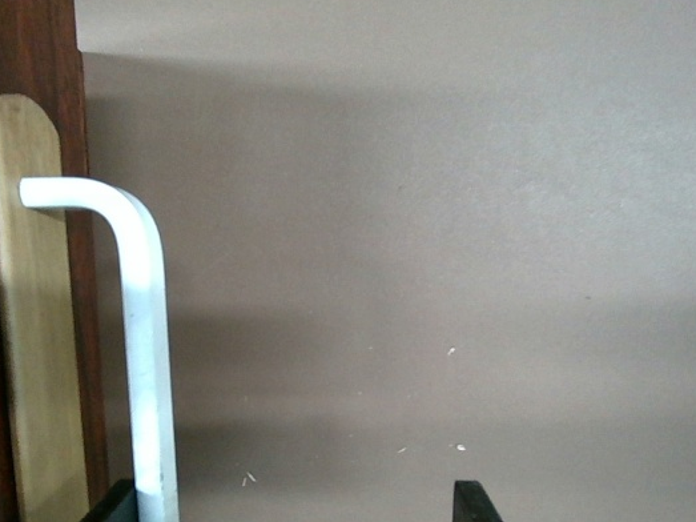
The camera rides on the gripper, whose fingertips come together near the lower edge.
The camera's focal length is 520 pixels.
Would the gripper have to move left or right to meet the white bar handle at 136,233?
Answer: left
